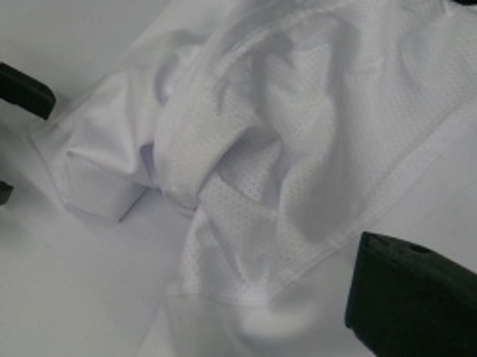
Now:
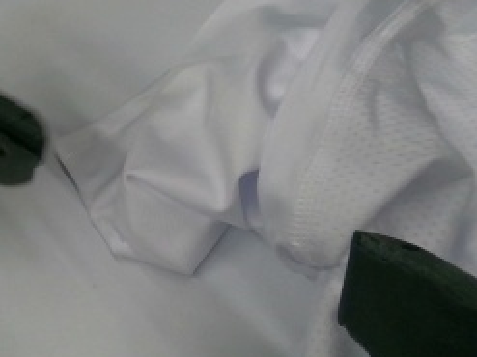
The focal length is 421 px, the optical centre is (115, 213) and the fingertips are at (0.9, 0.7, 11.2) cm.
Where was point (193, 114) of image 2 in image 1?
[117, 107]
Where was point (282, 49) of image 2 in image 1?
[176, 60]
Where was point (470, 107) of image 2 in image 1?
[297, 99]
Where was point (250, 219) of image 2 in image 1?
[153, 179]
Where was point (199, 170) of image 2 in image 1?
[119, 146]
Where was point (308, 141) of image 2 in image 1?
[182, 121]
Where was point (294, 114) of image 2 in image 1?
[176, 104]
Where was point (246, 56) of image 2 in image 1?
[153, 65]
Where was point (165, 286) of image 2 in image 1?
[98, 234]
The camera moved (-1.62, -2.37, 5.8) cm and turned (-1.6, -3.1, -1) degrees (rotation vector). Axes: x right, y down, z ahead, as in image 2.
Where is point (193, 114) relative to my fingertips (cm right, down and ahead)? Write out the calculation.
Match in image 1: (117, 107)
Lens distortion: small
With the camera's turn undone = (117, 107) rotated by (1.6, 3.1, 1) degrees = (142, 94)
Disparity in x = 142 - 193 = -51 px
Pixels from centre = 142 - 115 = 27 px
Depth = (focal length * move right - pixels from centre * move ahead) / disparity = (421 * (-1.62) - 27 * 5.8) / (-51) = (-682.02 - 156.6) / (-51) = -838.62 / (-51) = 16.4 cm
Right of the camera = (x - centre x) * depth / focal length = (193 - 115) * 16.4 / 421 = 3.0 cm
Down from the camera = (y - centre y) * depth / focal length = (114 - 213) * 16.4 / 421 = -3.9 cm
From the fingertips = (right, down, depth) - fingertips = (3.0, -3.9, 16.4) - (0.9, 0.7, 11.2) = (2.1, -4.6, 5.2) cm
Is that point where the fingertips would close? no
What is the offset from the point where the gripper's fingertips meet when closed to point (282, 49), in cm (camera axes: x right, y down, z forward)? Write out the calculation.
Match in image 1: (176, 60)
Lens distortion: small
With the camera's turn undone = (176, 60) rotated by (1.6, 3.1, 1) degrees = (203, 46)
Disparity in x = 203 - 282 = -79 px
Pixels from centre = 203 - 115 = 88 px
Depth = (focal length * move right - pixels from centre * move ahead) / disparity = (421 * (-1.62) - 88 * 5.8) / (-79) = (-682.02 - 510.4) / (-79) = -1192.42 / (-79) = 15.1 cm
Right of the camera ≈ 6.1 cm
Down from the camera ≈ -6.0 cm
From the fingertips = (right, down, depth) - fingertips = (6.1, -6.0, 15.1) - (0.9, 0.7, 11.2) = (5.2, -6.7, 3.9) cm
Is that point where the fingertips would close? no
